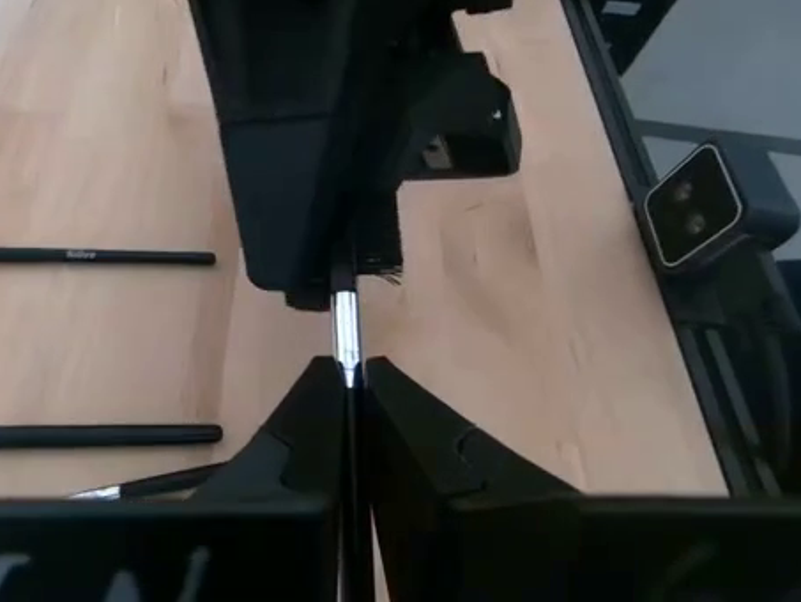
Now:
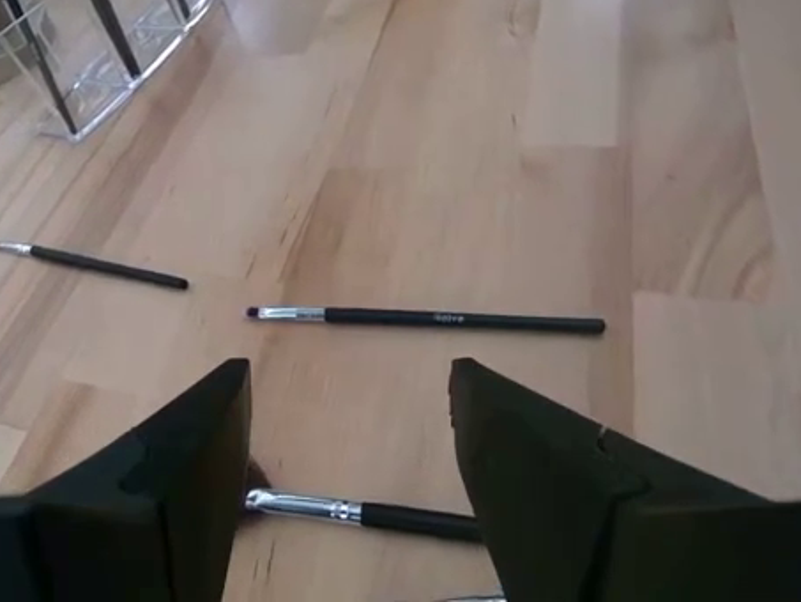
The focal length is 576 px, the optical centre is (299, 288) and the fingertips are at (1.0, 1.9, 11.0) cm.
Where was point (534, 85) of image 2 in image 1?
[187, 46]
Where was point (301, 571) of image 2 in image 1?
out of view
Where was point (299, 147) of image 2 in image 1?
out of view
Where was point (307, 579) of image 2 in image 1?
out of view
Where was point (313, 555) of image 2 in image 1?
out of view
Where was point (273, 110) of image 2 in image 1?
out of view
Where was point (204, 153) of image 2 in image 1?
out of view
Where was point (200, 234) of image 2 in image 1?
out of view
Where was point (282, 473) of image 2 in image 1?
out of view
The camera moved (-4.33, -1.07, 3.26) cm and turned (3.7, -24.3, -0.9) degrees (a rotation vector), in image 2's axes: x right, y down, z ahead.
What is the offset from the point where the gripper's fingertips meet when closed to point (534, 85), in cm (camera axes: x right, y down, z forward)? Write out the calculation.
Match in image 1: (187, 46)
Lens distortion: small
With the camera's turn undone = (187, 46) rotated by (-3.7, 24.3, 0.9) degrees = (438, 87)
Shift in x = 438 − 534 = -96 px
Pixels from centre = 438 − 299 = 139 px
Depth = (focal length × move right − pixels from centre × move ahead) ÷ shift = (576 × (-4.33) − 139 × 3.26) ÷ (-96) = (-2494.08 − 453.14) ÷ (-96) = -2947.22 ÷ (-96) = 30.7 cm
Right of the camera ≈ 12.6 cm
Down from the camera ≈ -10.9 cm
Offset = (right, down, depth) − fingertips = (12.6, -10.9, 30.7) − (1.0, 1.9, 11.0) = (11.6, -12.8, 19.7) cm
Would closing now pinch that exact spot? no
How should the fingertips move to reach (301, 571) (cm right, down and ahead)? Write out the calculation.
Match in image 1: out of view, so can't triangulate
Estimated depth ≈ 19.0 cm
Right of the camera = (x − centre x) × depth ÷ focal length = (301 − 299) × 19.0 ÷ 576 = 0.1 cm
Down from the camera = (y − centre y) × depth ÷ focal length = (571 − 288) × 19.0 ÷ 576 = 9.3 cm
Offset = (right, down, depth) − fingertips = (0.1, 9.3, 19.0) − (1.0, 1.9, 11.0) = (-0.9, 7.4, 8.0) cm
Would closing now pinch that exact spot? no
